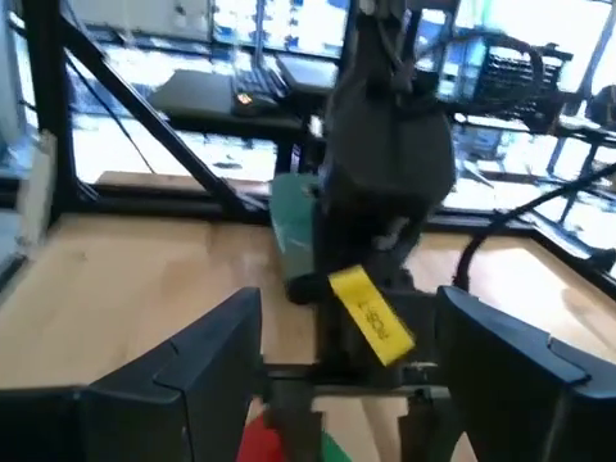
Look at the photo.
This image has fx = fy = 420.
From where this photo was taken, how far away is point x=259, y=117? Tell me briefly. Along the camera's viewing axis, point x=259, y=117 is 0.932m out.
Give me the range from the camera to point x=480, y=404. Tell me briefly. From the lens, point x=480, y=404 is about 0.081m away.
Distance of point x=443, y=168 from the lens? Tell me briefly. Point x=443, y=168 appears at a camera distance of 0.200m.
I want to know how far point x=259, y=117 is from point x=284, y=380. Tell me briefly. The distance of point x=259, y=117 from point x=284, y=380 is about 0.795m.
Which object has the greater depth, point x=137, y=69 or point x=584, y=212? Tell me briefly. In this photo, of point x=137, y=69 and point x=584, y=212, the more distant one is point x=584, y=212.
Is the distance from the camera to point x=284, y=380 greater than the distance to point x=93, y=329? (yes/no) No.
